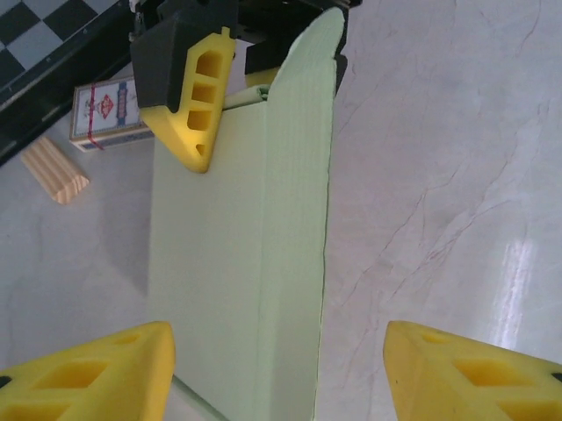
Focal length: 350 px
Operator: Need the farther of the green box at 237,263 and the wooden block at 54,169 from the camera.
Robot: wooden block
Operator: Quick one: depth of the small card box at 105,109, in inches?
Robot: 11.6
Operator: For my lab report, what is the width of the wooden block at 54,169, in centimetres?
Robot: 3.1
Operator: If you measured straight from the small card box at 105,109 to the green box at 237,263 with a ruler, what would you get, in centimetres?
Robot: 23.3
